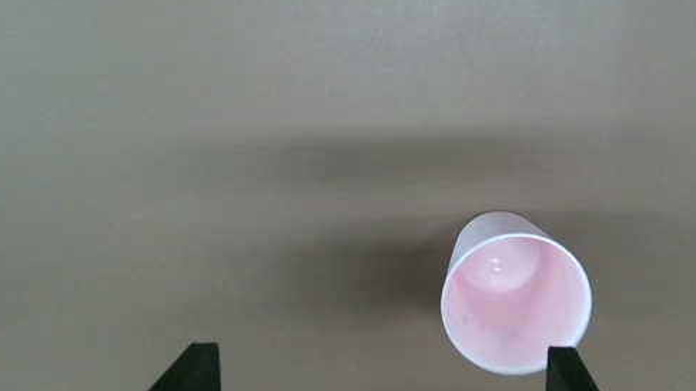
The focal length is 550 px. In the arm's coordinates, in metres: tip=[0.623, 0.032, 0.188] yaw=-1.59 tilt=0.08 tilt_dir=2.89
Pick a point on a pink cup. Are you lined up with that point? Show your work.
Pink cup: at (517, 291)
Going straight down, the gripper lands at: (410, 193)
Gap right in the picture ≈ 0.068 m
Gap up in the picture ≈ -0.064 m
Picture right, in the arm's axes = (cos(yaw), sin(yaw)) = (cos(-1.59), sin(-1.59)) = (-0.019, -1.000)
Picture up, in the arm's axes = (-sin(yaw), cos(yaw)) = (1.000, -0.019)
Move = gap right * picture right + gap up * picture up = 0.068 * (-0.019, -1.000) + (-0.064) * (1.000, -0.019) = (-0.065, -0.067) m
New position = tip + move = (0.623, 0.032) + (-0.065, -0.067) = (0.558, -0.035) m
Length of the move = sqrt((-0.065)^2 + (-0.067)^2) = 0.093 m
Lined up (within 0.02 m)? 0.093 >= 0.02, so no
